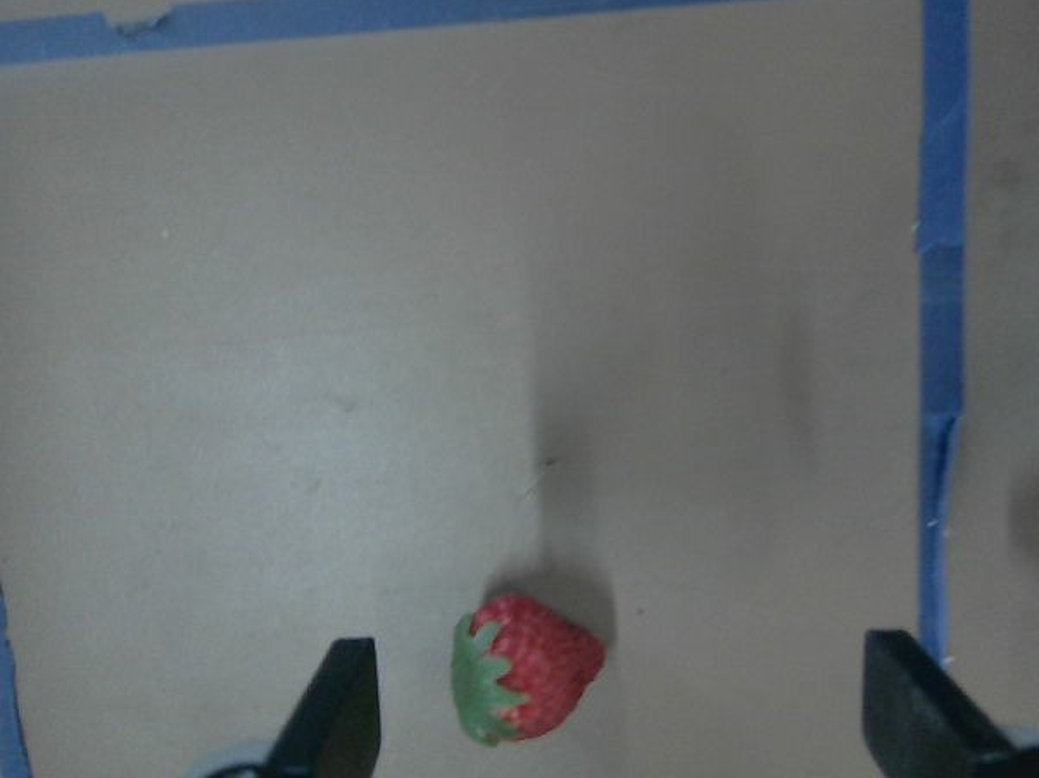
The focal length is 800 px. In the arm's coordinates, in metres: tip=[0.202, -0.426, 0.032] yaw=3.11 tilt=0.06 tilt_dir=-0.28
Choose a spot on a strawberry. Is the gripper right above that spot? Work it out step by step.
Strawberry: pixel (527, 666)
Going straight down, the gripper lands at: (614, 583)
Gap right in the image ≈ -0.020 m
Gap up in the image ≈ -0.011 m
Image right, in the arm's axes = (cos(yaw), sin(yaw)) = (cos(3.11), sin(3.11)) = (-1.000, 0.032)
Image up, in the arm's axes = (-sin(yaw), cos(yaw)) = (-0.032, -1.000)
Move = gap right * image right + gap up * image up = -0.020 * (-1.000, 0.032) + (-0.011) * (-0.032, -1.000) = (0.020, 0.010) m
New position = tip + move = (0.202, -0.426) + (0.020, 0.010) = (0.222, -0.416) m
Length of the move = sqrt(0.020^2 + 0.010^2) = 0.022 m
Lined up (within 0.02 m)? 0.022 >= 0.02, so no
